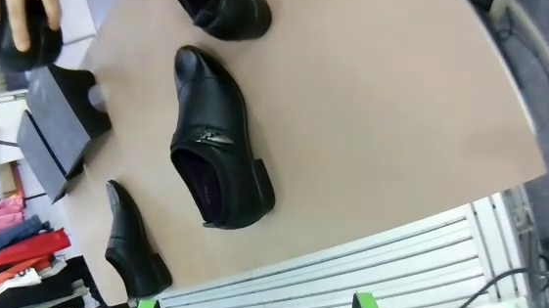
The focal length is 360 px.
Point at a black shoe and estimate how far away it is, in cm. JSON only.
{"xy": [228, 182], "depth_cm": 42.9}
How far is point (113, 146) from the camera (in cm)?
74.7
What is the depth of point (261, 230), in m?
0.51
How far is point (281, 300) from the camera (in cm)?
72.9
